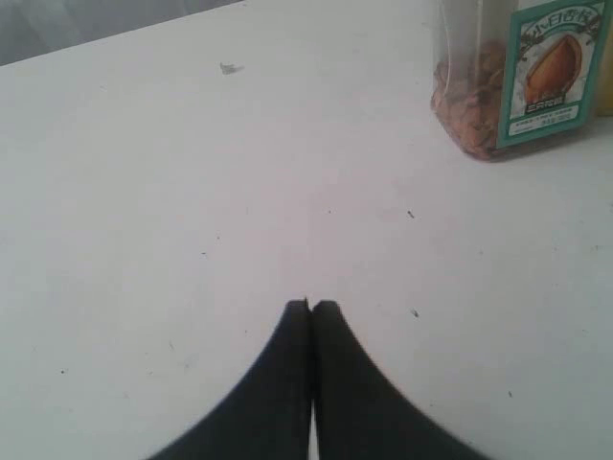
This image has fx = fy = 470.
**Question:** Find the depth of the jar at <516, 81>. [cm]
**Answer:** ~29 centimeters.

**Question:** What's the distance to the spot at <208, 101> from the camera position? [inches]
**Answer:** ~19 inches.

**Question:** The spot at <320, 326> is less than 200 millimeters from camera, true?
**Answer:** Yes.

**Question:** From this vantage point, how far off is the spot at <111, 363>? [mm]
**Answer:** ~279 millimeters.

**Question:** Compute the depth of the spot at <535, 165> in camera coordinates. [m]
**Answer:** ~0.32 meters.

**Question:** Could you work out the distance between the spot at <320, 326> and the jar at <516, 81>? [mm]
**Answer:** ~248 millimeters.

